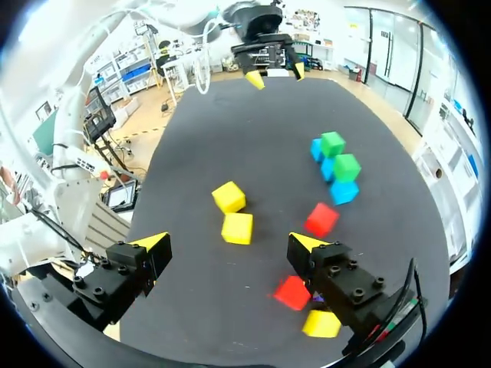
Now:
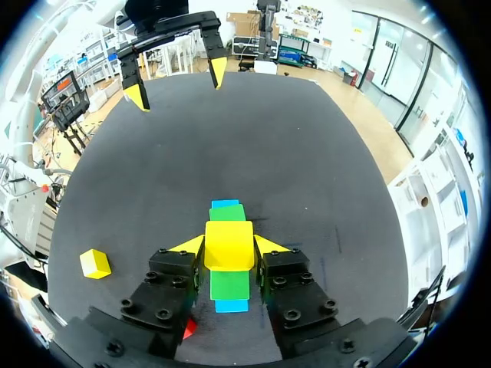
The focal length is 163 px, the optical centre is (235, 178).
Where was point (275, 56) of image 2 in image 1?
[283, 63]
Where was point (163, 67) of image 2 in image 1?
[181, 82]
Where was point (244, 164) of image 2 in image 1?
[316, 129]
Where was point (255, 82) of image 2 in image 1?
[295, 83]
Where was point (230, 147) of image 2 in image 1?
[303, 121]
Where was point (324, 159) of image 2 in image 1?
[358, 126]
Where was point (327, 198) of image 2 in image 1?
[367, 145]
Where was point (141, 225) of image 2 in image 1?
[265, 165]
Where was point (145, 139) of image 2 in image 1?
[236, 118]
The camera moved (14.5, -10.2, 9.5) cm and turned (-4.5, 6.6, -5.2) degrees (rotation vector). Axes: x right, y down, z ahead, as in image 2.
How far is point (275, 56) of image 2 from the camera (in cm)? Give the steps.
Match in image 1: (283, 63)
Lens distortion: too large to triangulate
Depth by eye ~ 262.0 cm
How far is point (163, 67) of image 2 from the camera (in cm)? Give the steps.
Match in image 1: (181, 82)
Lens distortion: too large to triangulate
Depth by eye ~ 211.4 cm
